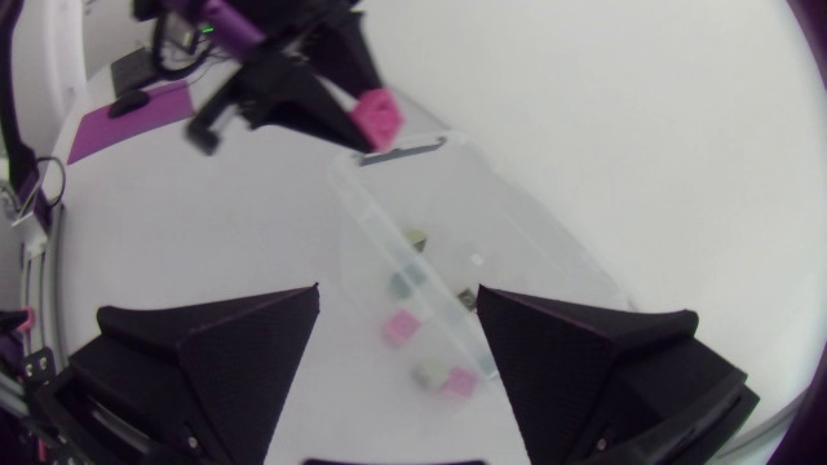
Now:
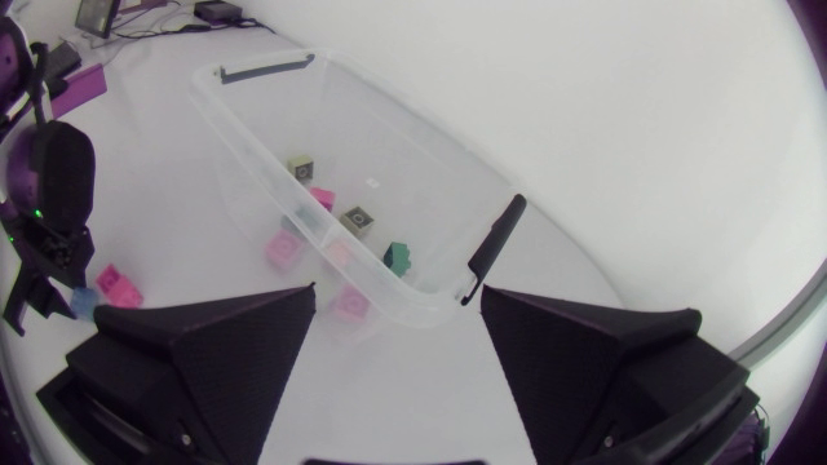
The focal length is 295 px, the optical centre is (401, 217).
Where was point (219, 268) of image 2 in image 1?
[334, 338]
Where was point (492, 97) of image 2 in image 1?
[588, 175]
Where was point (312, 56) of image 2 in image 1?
[443, 139]
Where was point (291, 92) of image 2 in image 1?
[419, 173]
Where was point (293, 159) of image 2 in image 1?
[411, 233]
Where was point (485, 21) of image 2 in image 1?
[588, 97]
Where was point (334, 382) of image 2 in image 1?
[434, 449]
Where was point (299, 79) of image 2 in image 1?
[429, 160]
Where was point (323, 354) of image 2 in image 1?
[428, 424]
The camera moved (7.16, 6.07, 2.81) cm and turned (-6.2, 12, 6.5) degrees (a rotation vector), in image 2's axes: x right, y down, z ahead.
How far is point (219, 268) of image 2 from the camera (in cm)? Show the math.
Same point in image 1: (334, 338)
Lens distortion: too large to triangulate
Depth: about 27.0 cm
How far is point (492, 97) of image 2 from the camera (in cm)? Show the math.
Same point in image 1: (588, 175)
Lens distortion: too large to triangulate
Depth: about 53.9 cm
